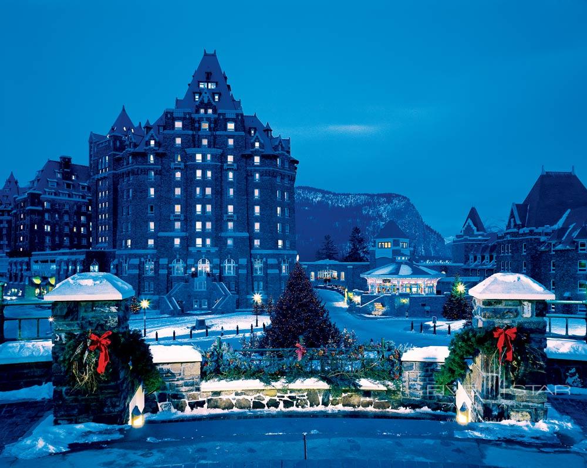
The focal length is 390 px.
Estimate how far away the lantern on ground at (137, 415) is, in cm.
685.5
